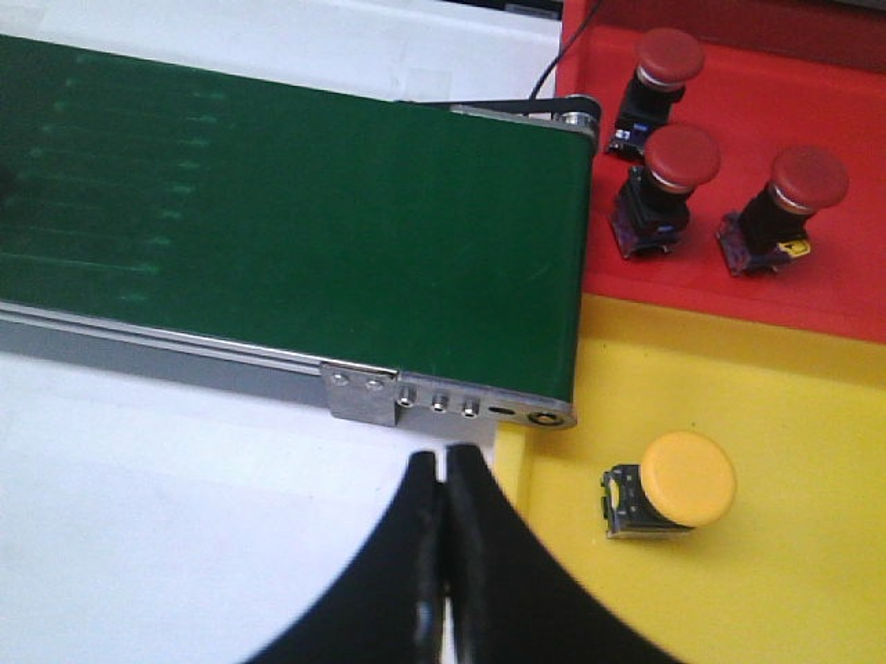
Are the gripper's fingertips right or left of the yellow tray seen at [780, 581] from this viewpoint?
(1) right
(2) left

2

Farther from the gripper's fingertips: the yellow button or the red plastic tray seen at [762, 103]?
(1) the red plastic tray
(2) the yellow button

1

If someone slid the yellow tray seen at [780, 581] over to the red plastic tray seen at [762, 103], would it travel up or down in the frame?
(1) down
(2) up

2

